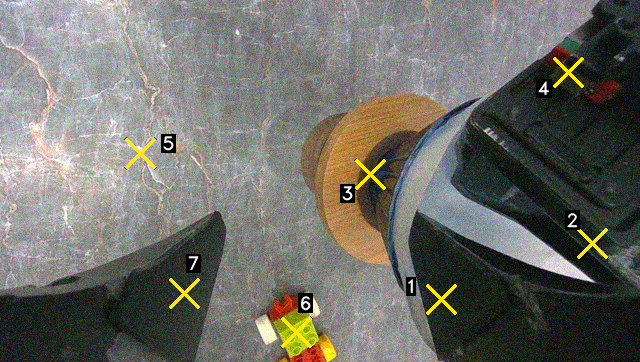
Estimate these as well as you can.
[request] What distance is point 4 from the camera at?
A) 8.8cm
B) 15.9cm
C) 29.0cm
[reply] A
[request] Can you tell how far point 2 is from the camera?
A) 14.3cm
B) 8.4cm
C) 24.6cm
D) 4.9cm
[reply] B
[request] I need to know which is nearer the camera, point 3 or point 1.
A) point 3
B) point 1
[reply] B
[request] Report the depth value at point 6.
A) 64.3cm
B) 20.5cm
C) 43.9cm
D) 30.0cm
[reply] D
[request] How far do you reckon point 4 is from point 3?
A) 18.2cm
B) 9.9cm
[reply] B
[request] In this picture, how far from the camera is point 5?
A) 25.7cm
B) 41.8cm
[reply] A
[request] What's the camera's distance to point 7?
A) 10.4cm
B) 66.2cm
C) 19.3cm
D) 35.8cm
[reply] A
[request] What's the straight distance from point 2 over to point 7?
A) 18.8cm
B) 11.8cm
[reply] B
